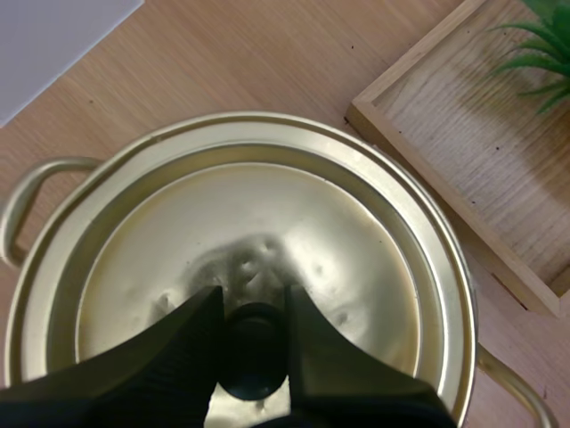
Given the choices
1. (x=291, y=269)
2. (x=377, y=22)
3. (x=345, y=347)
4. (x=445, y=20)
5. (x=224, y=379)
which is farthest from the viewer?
(x=377, y=22)

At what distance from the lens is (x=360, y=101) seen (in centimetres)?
19.1

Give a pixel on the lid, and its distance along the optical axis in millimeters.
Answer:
[302, 249], 139 millimeters

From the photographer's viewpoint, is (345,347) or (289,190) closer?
(345,347)

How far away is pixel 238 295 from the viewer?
13.8 cm

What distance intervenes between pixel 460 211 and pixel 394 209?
0.230 feet

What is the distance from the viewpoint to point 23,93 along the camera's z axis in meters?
0.215

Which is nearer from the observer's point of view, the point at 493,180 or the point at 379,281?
the point at 379,281

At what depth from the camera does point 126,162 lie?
13.3cm

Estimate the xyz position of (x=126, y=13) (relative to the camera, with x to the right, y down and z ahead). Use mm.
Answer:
(-107, -129, 222)

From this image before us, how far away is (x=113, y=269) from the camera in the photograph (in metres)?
0.137

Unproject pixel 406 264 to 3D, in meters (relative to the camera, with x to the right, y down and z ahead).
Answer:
(0.047, 0.021, 0.139)

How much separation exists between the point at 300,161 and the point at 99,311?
3.95 inches

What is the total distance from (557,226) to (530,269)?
0.039 meters

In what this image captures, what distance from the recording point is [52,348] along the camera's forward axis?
0.127m

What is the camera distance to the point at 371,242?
140mm

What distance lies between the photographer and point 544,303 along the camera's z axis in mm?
180

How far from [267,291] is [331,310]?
2.7cm
